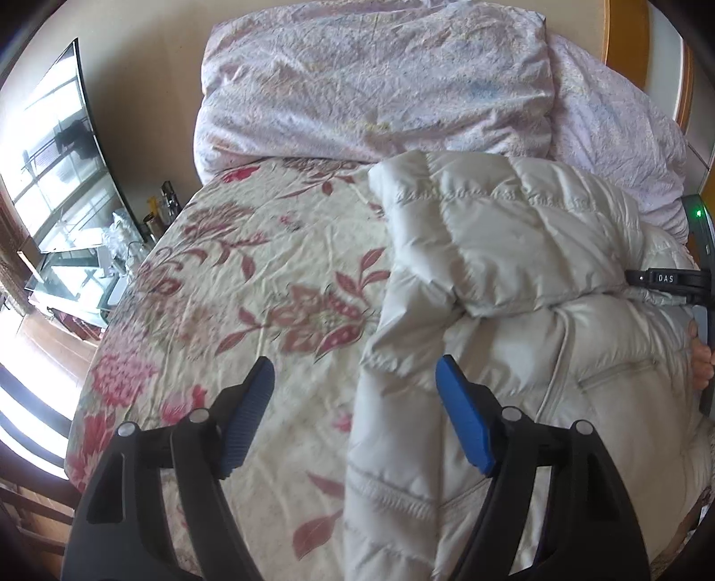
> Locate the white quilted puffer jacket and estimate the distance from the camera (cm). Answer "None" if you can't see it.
(513, 277), 17.8 centimetres
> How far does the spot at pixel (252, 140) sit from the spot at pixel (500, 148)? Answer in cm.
38.5
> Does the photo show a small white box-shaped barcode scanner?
No.
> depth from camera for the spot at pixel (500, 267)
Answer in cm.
18.1
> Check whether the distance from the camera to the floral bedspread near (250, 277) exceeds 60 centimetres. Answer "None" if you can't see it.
No.
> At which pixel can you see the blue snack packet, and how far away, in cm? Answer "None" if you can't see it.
None
